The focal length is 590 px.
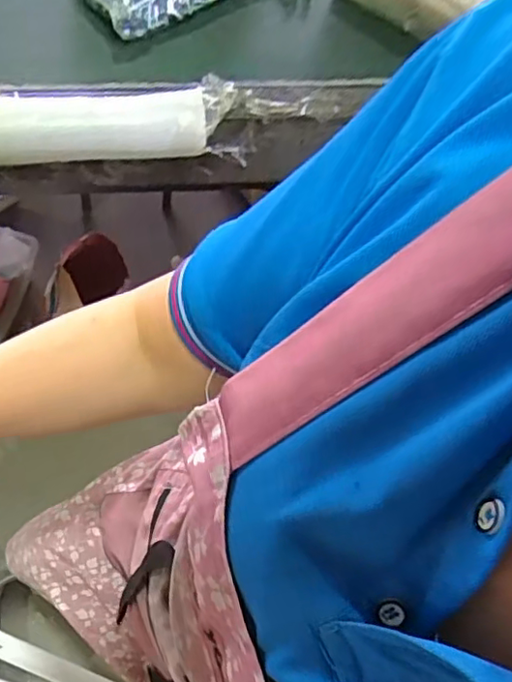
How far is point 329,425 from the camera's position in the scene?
0.230 m

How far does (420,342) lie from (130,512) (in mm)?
455

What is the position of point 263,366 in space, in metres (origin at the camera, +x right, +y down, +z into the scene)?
(0.001, 0.014, 0.251)

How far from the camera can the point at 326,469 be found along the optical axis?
0.222m

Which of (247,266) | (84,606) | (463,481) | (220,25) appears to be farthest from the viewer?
(220,25)

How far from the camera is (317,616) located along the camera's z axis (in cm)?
21.2

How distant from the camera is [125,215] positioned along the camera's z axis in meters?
1.925

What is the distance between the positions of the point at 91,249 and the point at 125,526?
101.2cm

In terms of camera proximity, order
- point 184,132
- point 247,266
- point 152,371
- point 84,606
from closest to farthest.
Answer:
point 247,266 → point 152,371 → point 84,606 → point 184,132

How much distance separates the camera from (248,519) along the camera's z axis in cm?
23.2

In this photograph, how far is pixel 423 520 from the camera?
20.6 centimetres

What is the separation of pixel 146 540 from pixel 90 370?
230 millimetres

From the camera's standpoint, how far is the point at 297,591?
0.218 meters

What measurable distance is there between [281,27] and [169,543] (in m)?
0.815

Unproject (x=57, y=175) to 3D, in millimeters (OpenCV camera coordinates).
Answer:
(-289, -218, 895)

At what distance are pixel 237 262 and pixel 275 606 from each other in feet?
0.585

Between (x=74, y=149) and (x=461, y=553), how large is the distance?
780 mm

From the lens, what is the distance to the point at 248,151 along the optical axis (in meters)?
0.926

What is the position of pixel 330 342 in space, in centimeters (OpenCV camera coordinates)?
(2.5, 0.5, 23.7)

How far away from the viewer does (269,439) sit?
24.2cm

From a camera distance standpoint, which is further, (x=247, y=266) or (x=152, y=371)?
(x=152, y=371)

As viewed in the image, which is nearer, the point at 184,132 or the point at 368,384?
the point at 368,384
